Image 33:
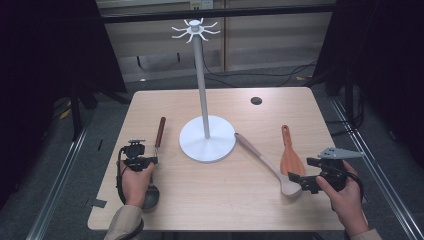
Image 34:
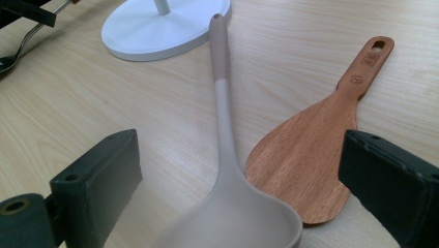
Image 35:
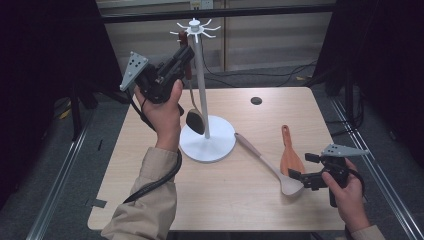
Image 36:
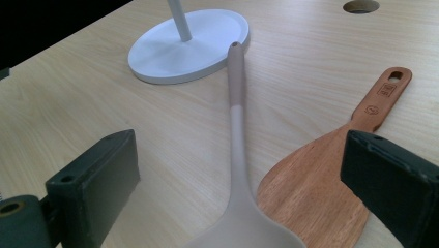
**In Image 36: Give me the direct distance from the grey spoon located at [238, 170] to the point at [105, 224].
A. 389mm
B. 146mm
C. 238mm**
B.

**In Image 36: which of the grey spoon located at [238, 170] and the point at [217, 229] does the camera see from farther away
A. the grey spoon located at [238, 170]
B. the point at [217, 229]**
A.

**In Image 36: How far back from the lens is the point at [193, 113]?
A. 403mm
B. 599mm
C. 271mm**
C.

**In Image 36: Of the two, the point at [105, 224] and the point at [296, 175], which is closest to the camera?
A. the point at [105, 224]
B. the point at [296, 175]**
A.

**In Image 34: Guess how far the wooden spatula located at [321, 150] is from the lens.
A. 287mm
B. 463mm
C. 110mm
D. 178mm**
D.

